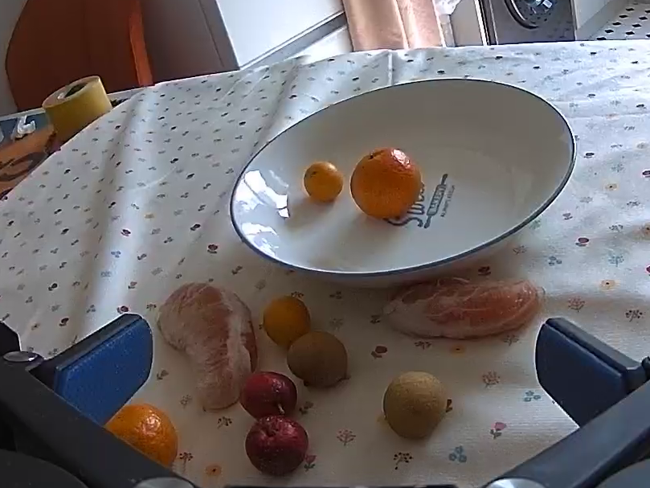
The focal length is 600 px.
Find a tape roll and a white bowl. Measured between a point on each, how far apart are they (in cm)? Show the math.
Tape roll: at (71, 108), depth ≈ 65.6 cm
White bowl: at (491, 148), depth ≈ 38.1 cm
Offset in the image plane ≈ 42.0 cm
Depth offset = 65.6 - 38.1 = 27.5 cm
Distance = sqrt(offset in the image plane^2 + depth offset^2) = sqrt(42.0^2 + 27.5^2) = 50.2 cm
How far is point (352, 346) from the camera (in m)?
0.28
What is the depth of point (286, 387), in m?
0.25
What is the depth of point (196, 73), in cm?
127.7
